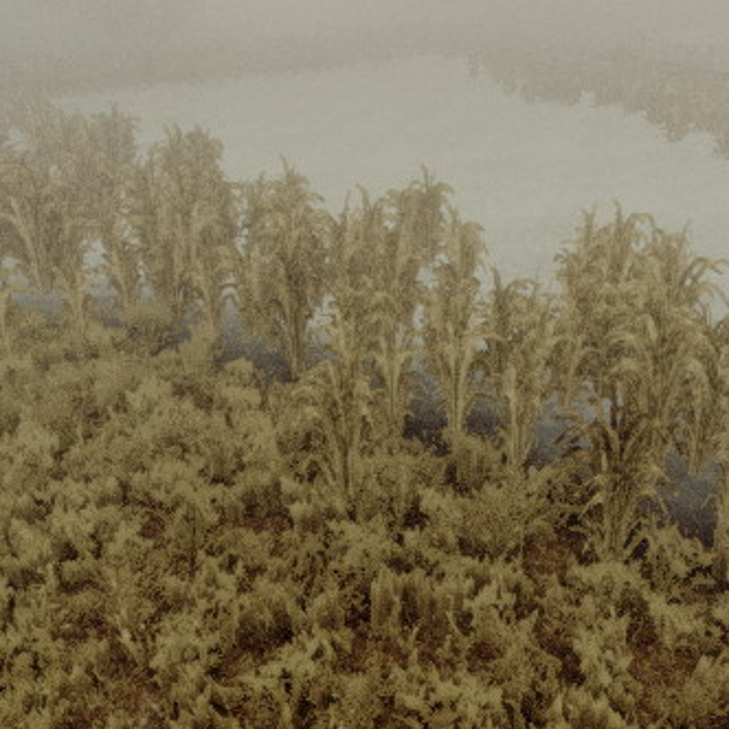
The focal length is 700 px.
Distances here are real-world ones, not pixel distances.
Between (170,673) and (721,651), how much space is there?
3.96 meters

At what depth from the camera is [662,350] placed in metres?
6.48

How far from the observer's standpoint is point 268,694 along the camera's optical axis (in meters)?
5.29

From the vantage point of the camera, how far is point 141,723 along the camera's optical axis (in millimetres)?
5196

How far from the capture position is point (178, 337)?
1018 cm

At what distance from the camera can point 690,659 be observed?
17.7 ft

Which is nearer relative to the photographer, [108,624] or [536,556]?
[108,624]

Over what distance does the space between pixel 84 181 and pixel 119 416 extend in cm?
790

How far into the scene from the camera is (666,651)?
5466mm

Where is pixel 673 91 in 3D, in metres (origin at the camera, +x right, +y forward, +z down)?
(10.02, 21.56, -8.90)

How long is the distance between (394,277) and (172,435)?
3.75 meters

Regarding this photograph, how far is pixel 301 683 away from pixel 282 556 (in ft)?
4.32

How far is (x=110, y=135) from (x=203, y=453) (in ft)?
46.4

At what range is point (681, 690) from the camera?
195 inches

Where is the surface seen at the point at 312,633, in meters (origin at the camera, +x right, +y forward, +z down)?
(-0.36, 5.38, 1.88)

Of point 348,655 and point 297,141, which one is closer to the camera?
point 348,655

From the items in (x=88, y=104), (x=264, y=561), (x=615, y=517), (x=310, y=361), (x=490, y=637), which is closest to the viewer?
(x=490, y=637)

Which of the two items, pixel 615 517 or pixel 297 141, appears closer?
pixel 615 517

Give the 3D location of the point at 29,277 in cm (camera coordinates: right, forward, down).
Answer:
(-541, 1137, -146)

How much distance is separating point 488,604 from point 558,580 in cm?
93

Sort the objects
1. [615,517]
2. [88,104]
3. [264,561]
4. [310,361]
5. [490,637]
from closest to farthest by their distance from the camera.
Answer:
[490,637] < [615,517] < [264,561] < [310,361] < [88,104]

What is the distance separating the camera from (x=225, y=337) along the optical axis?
1014cm

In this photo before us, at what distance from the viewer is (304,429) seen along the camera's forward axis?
727cm
